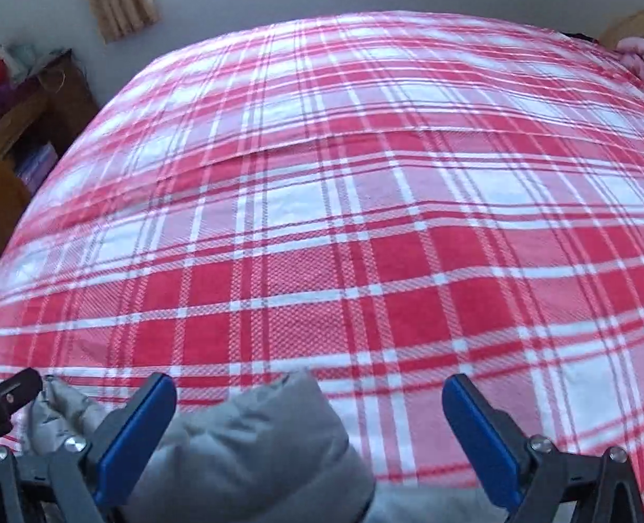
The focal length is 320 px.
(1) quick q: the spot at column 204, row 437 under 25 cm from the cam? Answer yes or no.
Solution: Yes
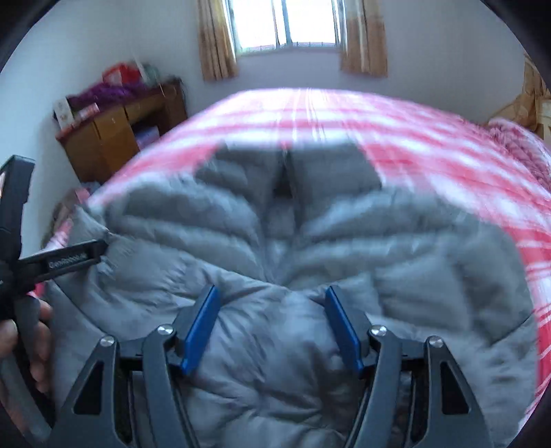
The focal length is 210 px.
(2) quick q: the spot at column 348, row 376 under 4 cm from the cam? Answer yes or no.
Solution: No
